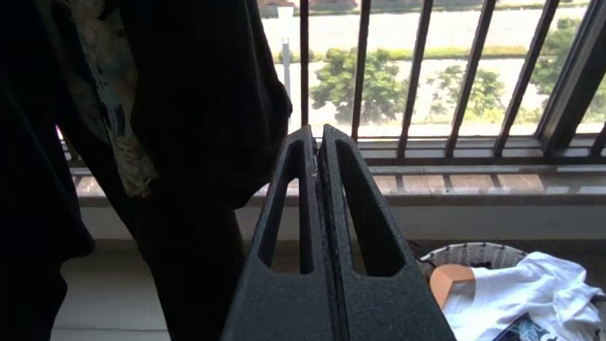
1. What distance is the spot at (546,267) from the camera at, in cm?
99.2
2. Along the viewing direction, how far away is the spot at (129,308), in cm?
135.3
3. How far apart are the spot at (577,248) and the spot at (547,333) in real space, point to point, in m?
0.712
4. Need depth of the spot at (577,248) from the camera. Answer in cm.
145.9
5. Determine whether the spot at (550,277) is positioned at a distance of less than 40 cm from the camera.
no
